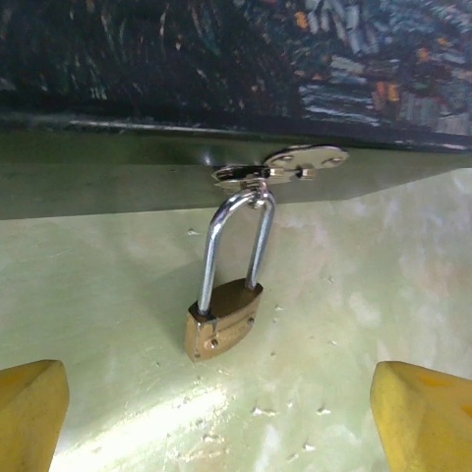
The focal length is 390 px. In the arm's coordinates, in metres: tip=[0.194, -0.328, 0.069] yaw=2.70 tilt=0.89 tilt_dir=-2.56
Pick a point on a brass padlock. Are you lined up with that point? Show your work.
Brass padlock: at (221, 317)
Going straight down, the gripper lands at: (136, 343)
Offset right in the image ≈ 0.021 m
Offset up in the image ≈ 0.010 m
Image right, in the arm's axes = (cos(yaw), sin(yaw)) = (cos(2.70), sin(2.70)) = (-0.904, 0.427)
Image up, in the arm's axes = (-sin(yaw), cos(yaw)) = (-0.427, -0.904)
Move = offset right × image right + offset up × image up = 0.021 × (-0.904, 0.427) + 0.010 × (-0.427, -0.904) = (-0.023, 0.000) m
New position = tip + move = (0.194, -0.328) + (-0.023, 0.000) = (0.171, -0.328) m
Distance to move = √((-0.023)² + 0.000²) = 0.023 m
Lined up (within 0.02 m)? 0.023 ≥ 0.02, so no
